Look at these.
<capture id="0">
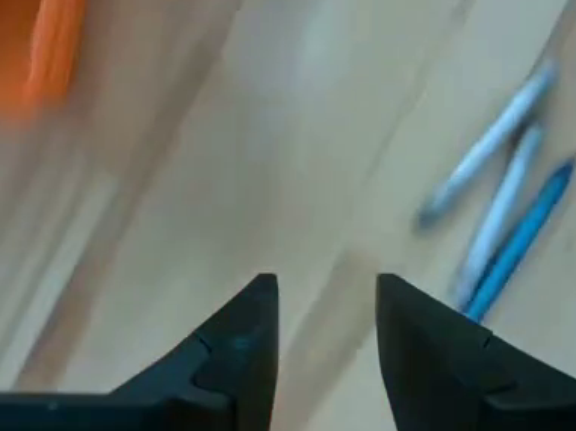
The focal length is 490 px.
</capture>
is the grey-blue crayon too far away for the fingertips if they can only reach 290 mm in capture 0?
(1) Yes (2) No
2
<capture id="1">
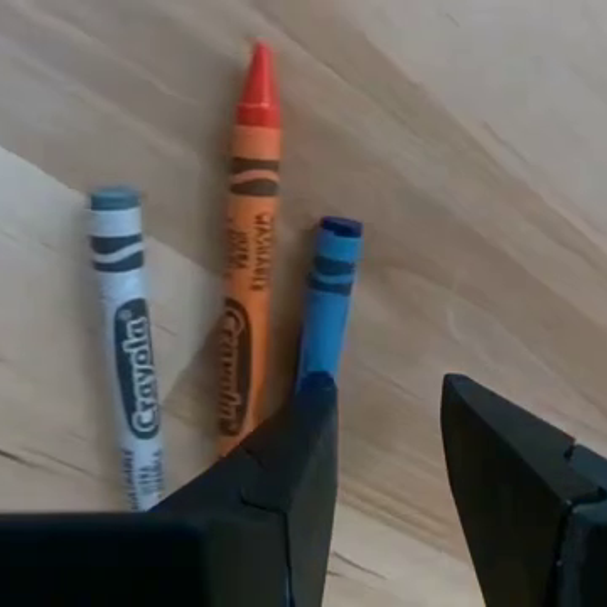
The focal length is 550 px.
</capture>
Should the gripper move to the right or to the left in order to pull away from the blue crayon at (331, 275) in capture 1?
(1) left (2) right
2
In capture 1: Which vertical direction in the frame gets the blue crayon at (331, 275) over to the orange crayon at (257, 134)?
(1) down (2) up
2
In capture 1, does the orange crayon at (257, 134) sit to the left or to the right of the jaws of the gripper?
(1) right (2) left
2
